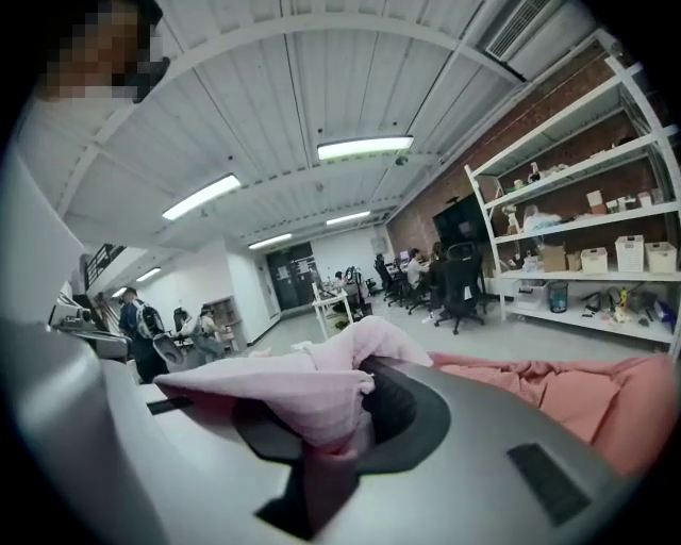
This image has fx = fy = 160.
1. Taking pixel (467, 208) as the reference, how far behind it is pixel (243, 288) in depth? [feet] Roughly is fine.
7
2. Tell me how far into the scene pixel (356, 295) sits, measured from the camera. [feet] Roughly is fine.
11
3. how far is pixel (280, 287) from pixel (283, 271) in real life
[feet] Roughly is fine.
2
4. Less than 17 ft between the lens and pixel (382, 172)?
Yes.
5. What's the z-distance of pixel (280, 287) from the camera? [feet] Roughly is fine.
19
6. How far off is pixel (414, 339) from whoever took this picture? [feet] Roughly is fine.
7
